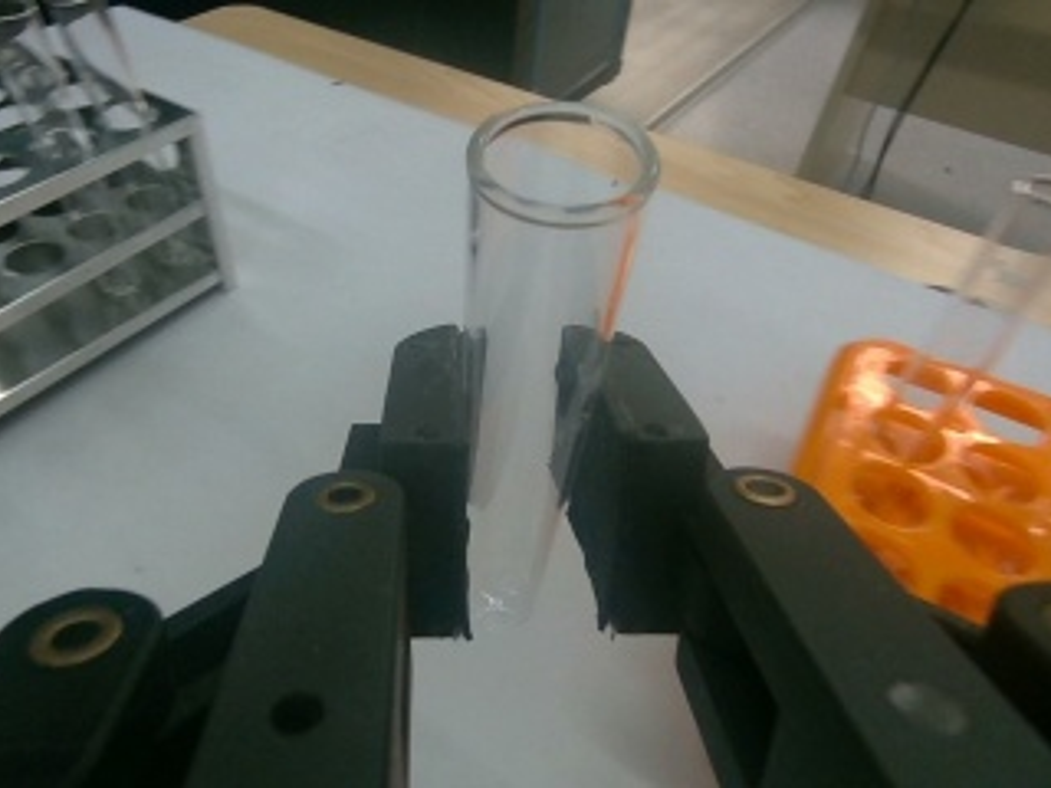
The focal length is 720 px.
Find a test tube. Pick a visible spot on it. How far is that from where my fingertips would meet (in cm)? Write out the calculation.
Where the fingertips would meet: pixel (519, 435), depth ≈ 11.2 cm
Test tube: pixel (1039, 228), depth ≈ 14.0 cm
Forward = object depth − fingertip depth = 14.0 − 11.2 = 2.8 cm
Right of the fingertips ≈ 10.5 cm
Down from the fingertips ≈ -3.9 cm
Total distance = √(forward² + right² + down²) = √(2.8² + 10.5² + (-3.9)²) = 11.5 cm
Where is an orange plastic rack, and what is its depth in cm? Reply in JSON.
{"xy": [963, 490], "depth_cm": 17.1}
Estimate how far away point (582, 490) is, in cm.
9.0
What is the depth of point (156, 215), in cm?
24.8
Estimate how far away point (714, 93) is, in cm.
208.4
